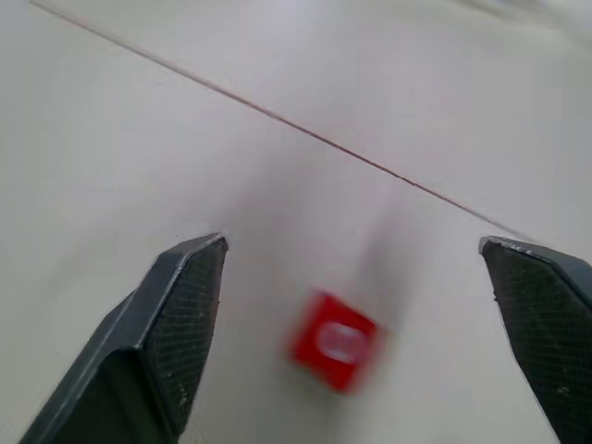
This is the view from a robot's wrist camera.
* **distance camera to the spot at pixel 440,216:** 7.8 in
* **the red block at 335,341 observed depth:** 5.8 in
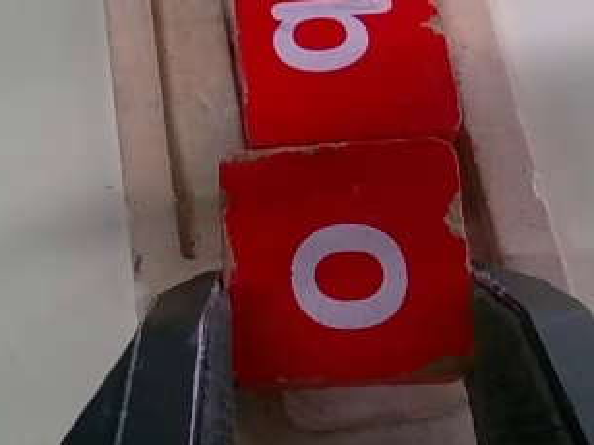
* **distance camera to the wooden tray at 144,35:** 5.0 in
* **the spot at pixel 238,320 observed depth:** 3.7 in
